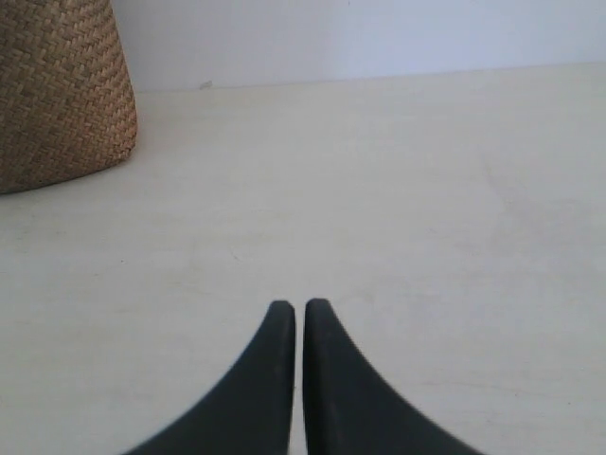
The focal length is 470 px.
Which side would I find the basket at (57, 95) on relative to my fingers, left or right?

left

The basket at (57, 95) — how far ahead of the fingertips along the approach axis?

0.353 m

